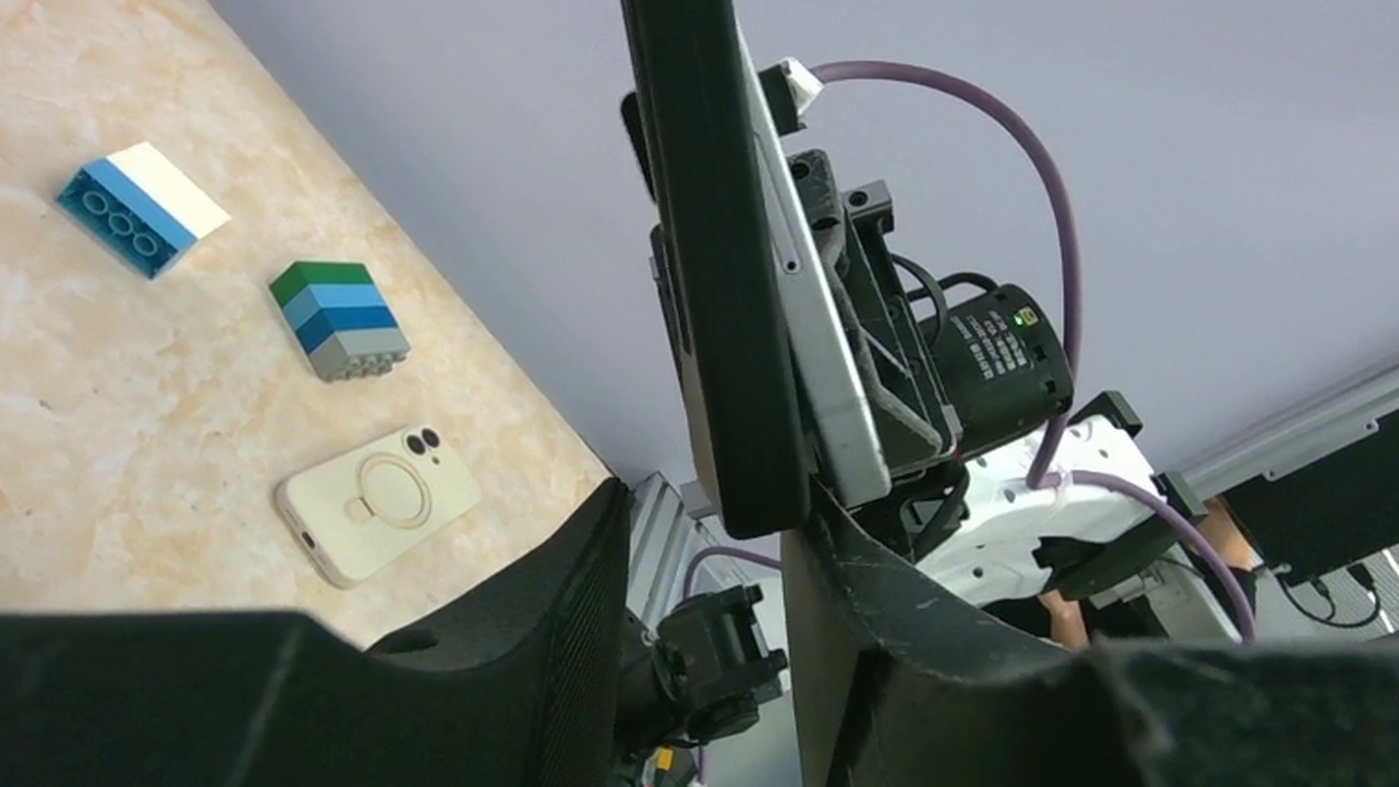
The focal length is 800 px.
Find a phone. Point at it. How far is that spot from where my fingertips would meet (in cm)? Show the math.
Where the fingertips would meet: at (707, 489), depth ≈ 14.9 cm
Phone: at (360, 505), depth ≈ 50.1 cm
Ahead = object depth − fingertip depth = 50.1 − 14.9 = 35.2 cm
Right of the fingertips ≈ -22.0 cm
Down from the fingertips ≈ 5.7 cm
Distance = √(ahead² + right² + down²) = √(35.2² + (-22.0)² + 5.7²) = 41.9 cm
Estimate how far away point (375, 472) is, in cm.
52.6
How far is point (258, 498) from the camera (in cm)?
45.8
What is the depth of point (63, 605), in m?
0.348
